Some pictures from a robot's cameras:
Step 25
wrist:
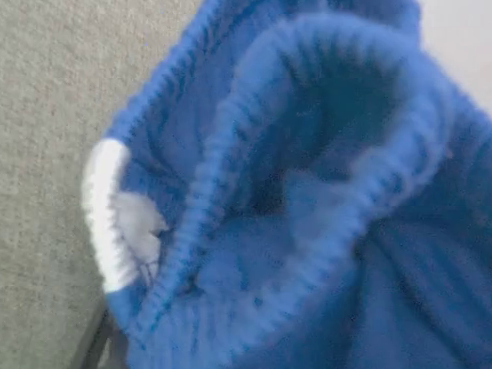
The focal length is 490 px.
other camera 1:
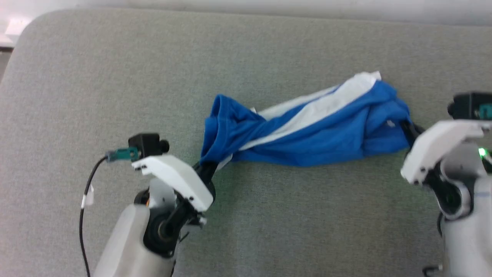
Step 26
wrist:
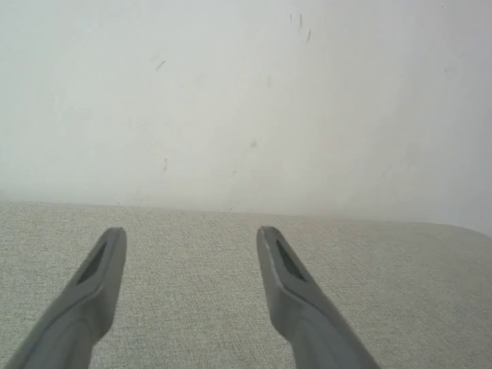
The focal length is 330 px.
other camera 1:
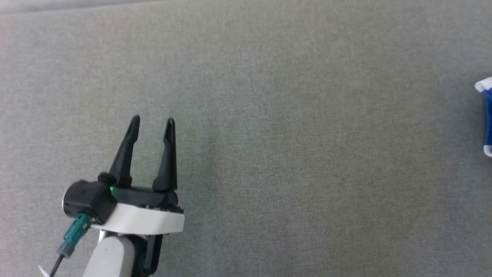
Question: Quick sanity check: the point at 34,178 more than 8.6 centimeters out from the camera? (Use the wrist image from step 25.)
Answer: yes

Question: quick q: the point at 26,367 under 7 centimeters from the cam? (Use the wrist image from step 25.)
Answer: no

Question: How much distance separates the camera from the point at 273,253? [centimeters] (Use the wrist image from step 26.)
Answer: 9.0 centimeters

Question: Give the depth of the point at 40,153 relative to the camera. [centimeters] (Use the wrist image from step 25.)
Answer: 12.0 centimeters

